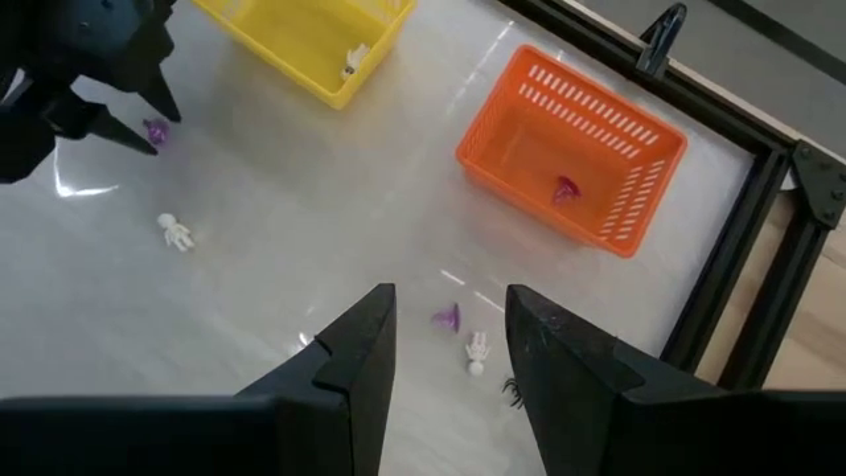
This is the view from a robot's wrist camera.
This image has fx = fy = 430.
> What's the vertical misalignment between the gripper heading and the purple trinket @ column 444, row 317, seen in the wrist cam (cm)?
Down by 13.2cm.
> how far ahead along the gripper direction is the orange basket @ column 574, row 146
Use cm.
29.2cm.
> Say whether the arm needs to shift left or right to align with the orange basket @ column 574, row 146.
Right.
